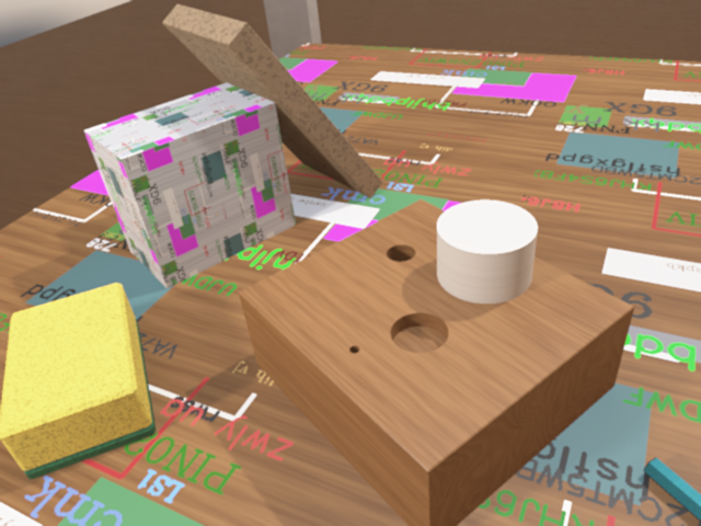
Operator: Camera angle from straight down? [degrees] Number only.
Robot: 54
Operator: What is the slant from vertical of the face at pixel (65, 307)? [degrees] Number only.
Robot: 90
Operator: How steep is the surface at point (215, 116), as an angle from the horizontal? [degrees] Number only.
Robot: 0
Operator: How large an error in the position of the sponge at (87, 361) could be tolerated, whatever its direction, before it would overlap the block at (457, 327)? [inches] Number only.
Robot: 2
